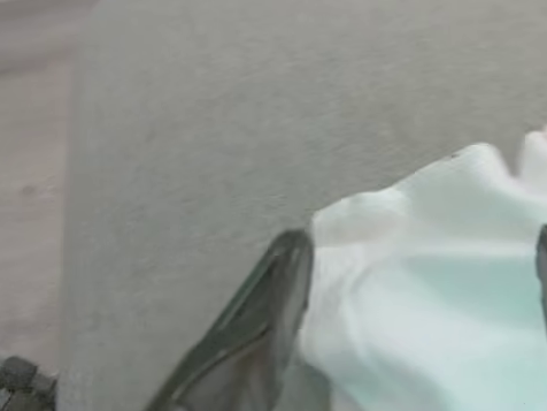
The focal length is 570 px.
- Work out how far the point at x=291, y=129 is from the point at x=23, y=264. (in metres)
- 0.617 m
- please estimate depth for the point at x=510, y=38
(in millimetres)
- 286 mm
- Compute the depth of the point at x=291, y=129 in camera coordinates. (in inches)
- 11.0 in
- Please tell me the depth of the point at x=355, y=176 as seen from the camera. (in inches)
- 9.7 in
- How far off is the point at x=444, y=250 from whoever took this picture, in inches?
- 6.5 in
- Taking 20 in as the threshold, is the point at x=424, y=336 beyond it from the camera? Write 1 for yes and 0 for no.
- 0
